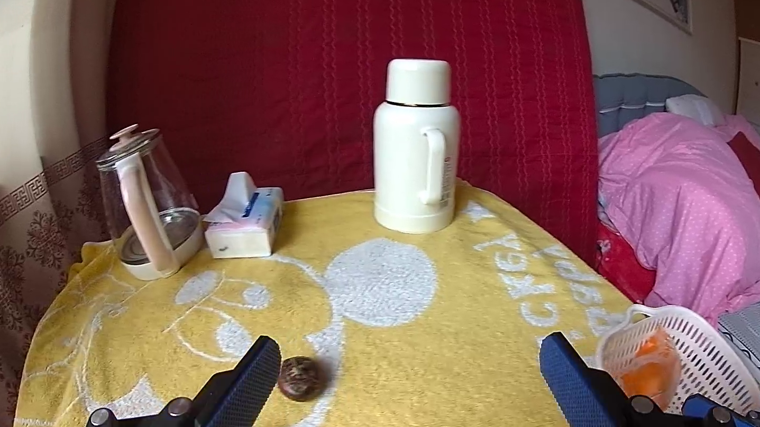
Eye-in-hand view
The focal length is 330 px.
Would the dark wrinkled fruit at <301, 378> need a longer hook than the cream thermos flask to pull it in to the camera? Answer in JSON. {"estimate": "no"}
Pick the item nearer the photo's right edge: the dark wrinkled fruit at <301, 378> or the cream thermos flask? Answer in JSON. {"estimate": "the cream thermos flask"}
Suppose a bug flipped the camera feed horizontally. Would the cream thermos flask then show up to the left or right of the dark wrinkled fruit at <301, 378>? Answer in JSON. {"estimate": "left"}
Stitching this image onto the right end of a panorama, would the tissue box at <244, 224> sit nearer the stitch line than the far edge? Answer in JSON. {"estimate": "yes"}
